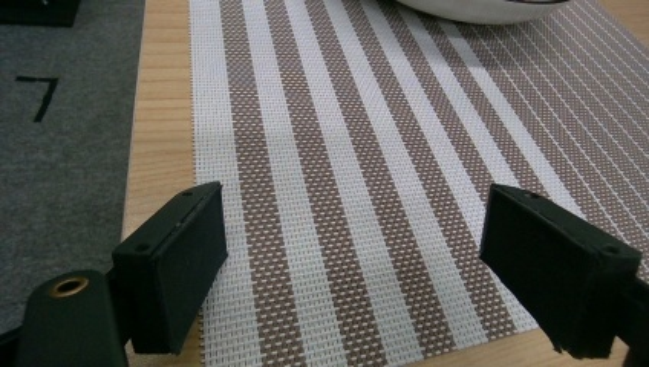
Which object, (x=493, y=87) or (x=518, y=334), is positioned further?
(x=493, y=87)

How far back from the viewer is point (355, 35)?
0.173m

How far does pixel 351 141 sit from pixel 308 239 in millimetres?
46

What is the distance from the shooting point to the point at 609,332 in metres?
0.062

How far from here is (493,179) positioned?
0.138m

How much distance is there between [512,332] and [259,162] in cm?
10.0

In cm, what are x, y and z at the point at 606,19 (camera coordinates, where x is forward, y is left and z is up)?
(24.6, -21.0, 12.3)

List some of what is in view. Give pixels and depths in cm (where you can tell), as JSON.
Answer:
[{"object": "plate", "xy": [482, 6]}, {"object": "woven placemat", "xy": [368, 153], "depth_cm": 13.2}]

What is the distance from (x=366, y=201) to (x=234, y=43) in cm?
9.6

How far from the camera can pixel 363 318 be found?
0.322 ft

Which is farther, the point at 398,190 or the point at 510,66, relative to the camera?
the point at 510,66

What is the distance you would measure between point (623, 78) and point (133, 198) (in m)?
0.272

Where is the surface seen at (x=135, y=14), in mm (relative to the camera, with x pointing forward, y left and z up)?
(1106, 636, 569)

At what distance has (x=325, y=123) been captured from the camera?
0.137m

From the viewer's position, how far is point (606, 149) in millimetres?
163

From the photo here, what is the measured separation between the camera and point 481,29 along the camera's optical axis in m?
0.202

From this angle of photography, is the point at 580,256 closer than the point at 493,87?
Yes

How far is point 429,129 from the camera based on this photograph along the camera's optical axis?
0.146 meters
